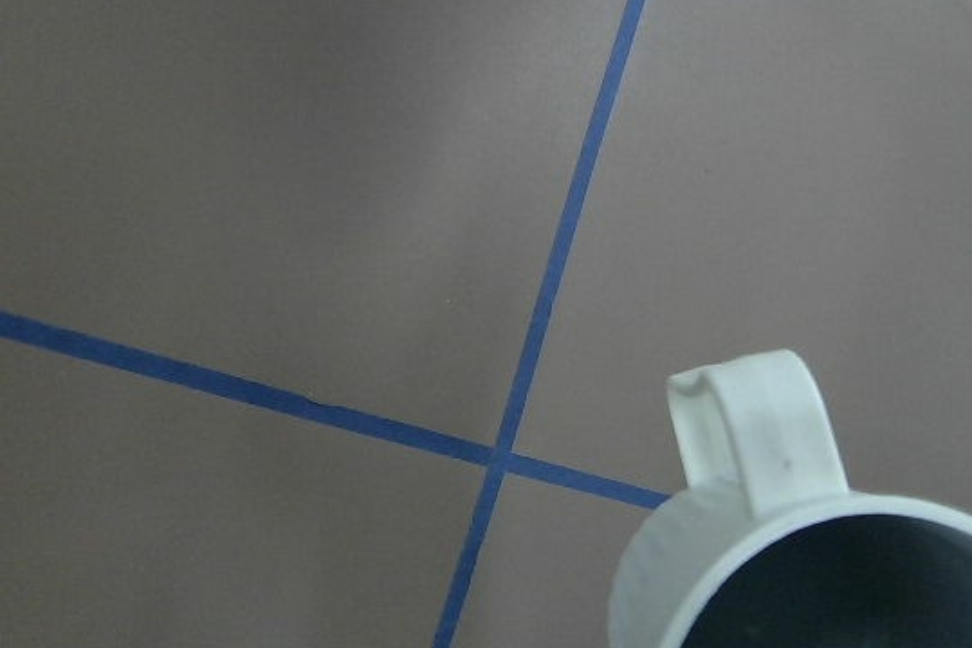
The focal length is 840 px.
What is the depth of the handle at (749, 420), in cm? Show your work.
Real size ≈ 3.1 cm
Opposite edges: (732, 362), (775, 509)
Size in the image = √((775 - 732)² + (509 - 362)²) = 153 px
Distance = focal length · real size / size in the image = 840 · 3.1 / 153 = 17.0 cm
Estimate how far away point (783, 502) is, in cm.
17.1
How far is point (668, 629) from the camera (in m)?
0.16
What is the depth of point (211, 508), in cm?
37.2
